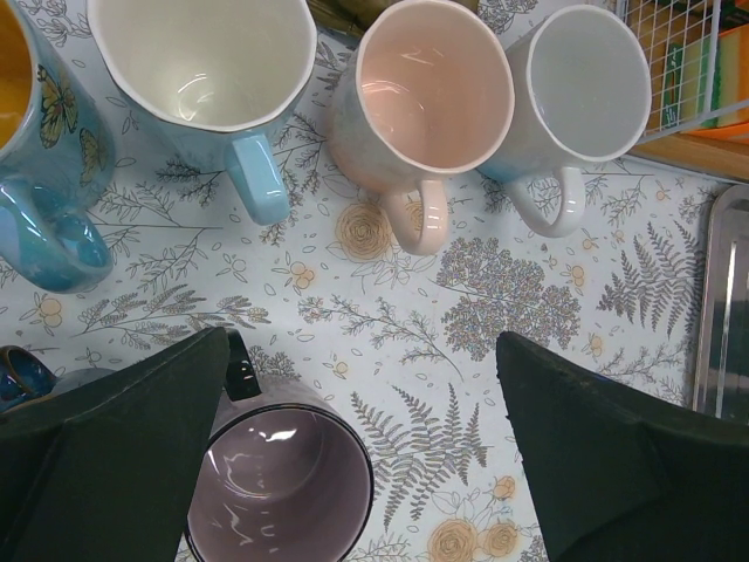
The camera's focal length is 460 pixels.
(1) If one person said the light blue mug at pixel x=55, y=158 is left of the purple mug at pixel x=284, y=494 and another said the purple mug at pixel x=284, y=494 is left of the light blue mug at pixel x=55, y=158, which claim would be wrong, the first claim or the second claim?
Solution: the second claim
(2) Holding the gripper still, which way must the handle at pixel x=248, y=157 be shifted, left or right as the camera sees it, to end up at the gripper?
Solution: right
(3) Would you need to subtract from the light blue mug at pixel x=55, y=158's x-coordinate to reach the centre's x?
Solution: no
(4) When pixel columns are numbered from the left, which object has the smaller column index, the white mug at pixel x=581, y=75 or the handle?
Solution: the handle
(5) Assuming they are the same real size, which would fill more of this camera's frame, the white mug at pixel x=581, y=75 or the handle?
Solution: the handle
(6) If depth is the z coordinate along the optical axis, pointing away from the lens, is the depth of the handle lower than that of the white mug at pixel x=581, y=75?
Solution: yes
